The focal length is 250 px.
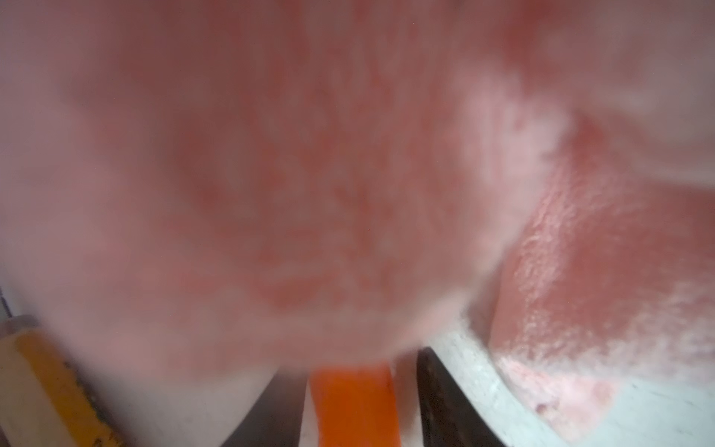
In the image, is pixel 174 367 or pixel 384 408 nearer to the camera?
pixel 384 408

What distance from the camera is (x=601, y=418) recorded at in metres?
0.088

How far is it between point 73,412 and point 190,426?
0.043 metres

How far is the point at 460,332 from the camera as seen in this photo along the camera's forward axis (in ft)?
0.309

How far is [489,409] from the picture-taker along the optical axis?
9.2 cm

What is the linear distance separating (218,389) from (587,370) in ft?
0.463

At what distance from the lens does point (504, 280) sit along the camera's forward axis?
0.091 m

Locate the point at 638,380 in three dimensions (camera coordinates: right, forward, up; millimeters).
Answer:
(97, 86, -52)

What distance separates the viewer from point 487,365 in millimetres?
93

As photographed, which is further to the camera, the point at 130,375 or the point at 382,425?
the point at 130,375

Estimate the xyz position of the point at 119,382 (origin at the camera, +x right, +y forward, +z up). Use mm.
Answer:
(-104, 109, -66)

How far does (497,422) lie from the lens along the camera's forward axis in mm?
92

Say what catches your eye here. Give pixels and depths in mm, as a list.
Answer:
- orange sickle (354,406): 84 mm

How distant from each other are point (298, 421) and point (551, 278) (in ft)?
0.328

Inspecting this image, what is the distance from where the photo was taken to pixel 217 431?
10.3 centimetres

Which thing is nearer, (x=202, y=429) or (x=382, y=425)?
(x=382, y=425)

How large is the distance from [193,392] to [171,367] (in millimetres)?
13

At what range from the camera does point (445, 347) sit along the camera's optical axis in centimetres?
9.5
